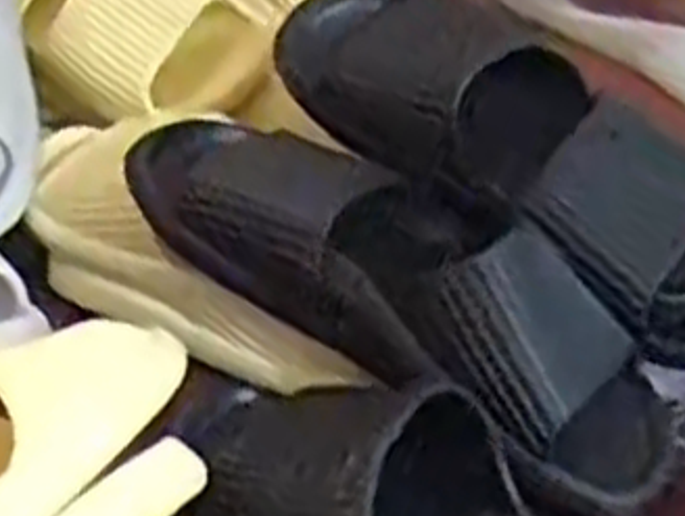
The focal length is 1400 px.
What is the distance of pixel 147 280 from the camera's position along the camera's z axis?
716 mm

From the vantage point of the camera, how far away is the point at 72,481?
480mm

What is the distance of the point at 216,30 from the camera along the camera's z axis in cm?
83.9

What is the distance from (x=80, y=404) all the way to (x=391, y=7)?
28.6cm

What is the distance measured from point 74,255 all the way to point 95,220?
1.45 inches

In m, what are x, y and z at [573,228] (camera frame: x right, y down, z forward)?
(0.109, -0.014, 0.653)

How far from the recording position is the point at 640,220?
0.64m

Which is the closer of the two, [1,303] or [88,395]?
[88,395]

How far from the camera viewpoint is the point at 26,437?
1.547ft

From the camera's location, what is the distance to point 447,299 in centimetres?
60.9

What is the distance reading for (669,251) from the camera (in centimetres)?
63.9

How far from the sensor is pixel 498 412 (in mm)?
598

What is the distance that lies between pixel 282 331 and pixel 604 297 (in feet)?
0.51

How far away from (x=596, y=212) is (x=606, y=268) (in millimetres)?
28

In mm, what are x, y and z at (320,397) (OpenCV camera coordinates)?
(-10, 63, 636)

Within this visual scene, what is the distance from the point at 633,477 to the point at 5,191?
379mm

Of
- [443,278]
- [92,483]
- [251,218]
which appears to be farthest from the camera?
[251,218]

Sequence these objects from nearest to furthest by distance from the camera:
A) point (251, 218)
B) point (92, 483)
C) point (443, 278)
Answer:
point (92, 483)
point (443, 278)
point (251, 218)

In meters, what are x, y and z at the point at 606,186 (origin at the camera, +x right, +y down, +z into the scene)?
(0.123, -0.033, 0.647)

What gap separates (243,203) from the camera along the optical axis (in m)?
0.67

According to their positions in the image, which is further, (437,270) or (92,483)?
(437,270)

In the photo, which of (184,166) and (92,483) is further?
(184,166)

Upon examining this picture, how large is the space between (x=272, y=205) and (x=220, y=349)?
0.276ft
